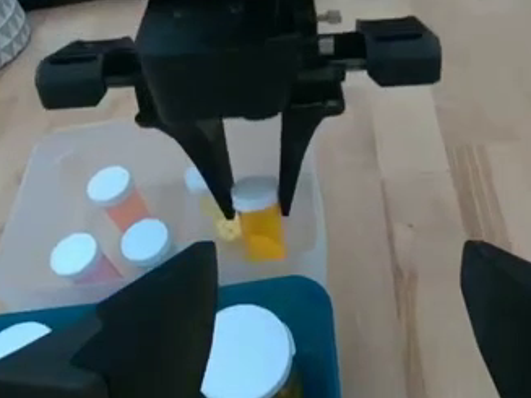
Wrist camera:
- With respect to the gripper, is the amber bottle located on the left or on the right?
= left
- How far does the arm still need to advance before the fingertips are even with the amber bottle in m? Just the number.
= 0.157
